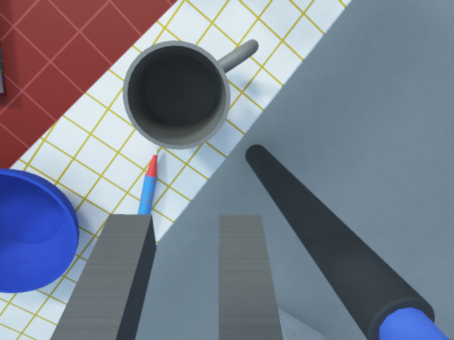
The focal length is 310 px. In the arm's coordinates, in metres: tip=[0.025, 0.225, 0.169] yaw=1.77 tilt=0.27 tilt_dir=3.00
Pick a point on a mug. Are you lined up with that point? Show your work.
Mug: pixel (180, 92)
Where the gripper would land: (188, 148)
Gap right in the picture ≈ -0.006 m
Gap up in the picture ≈ 0.034 m
Picture right, in the arm's axes = (cos(yaw), sin(yaw)) = (cos(1.77), sin(1.77)) = (-0.198, 0.980)
Picture up, in the arm's axes = (-sin(yaw), cos(yaw)) = (-0.980, -0.198)
Move = gap right × picture right + gap up × picture up = -0.006 × (-0.198, 0.980) + 0.034 × (-0.980, -0.198) = (-0.032, -0.013) m
New position = tip + move = (0.025, 0.225) + (-0.032, -0.013) = (-0.007, 0.212) m
Distance to move = √((-0.032)² + (-0.013)²) = 0.035 m
Lined up (within 0.02 m)? 0.035 ≥ 0.02, so no
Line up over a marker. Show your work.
Marker: pixel (149, 186)
Where the gripper would land: (188, 148)
Gap right in the picture ≈ -0.039 m
Gap up in the picture ≈ -0.055 m
Picture right, in the arm's axes = (cos(yaw), sin(yaw)) = (cos(1.77), sin(1.77)) = (-0.198, 0.980)
Picture up, in the arm's axes = (-sin(yaw), cos(yaw)) = (-0.980, -0.198)
Move = gap right × picture right + gap up × picture up = -0.039 × (-0.198, 0.980) + (-0.055) × (-0.980, -0.198) = (0.062, -0.027) m
New position = tip + move = (0.025, 0.225) + (0.062, -0.027) = (0.087, 0.198) m
Distance to move = √(0.062² + (-0.027)²) = 0.068 m
Lined up already (within 0.02 m)? 0.068 ≥ 0.02, so no
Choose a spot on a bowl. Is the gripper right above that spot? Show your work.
Bowl: pixel (34, 231)
Where the gripper would land: (188, 148)
Gap right in the picture ≈ -0.156 m
Gap up in the picture ≈ -0.104 m
Picture right, in the arm's axes = (cos(yaw), sin(yaw)) = (cos(1.77), sin(1.77)) = (-0.198, 0.980)
Picture up, in the arm's axes = (-sin(yaw), cos(yaw)) = (-0.980, -0.198)
Move = gap right × picture right + gap up × picture up = -0.156 × (-0.198, 0.980) + (-0.104) × (-0.980, -0.198) = (0.133, -0.132) m
New position = tip + move = (0.025, 0.225) + (0.133, -0.132) = (0.158, 0.093) m
Distance to move = √(0.133² + (-0.132)²) = 0.187 m
Lined up (within 0.02 m)? 0.187 ≥ 0.02, so no
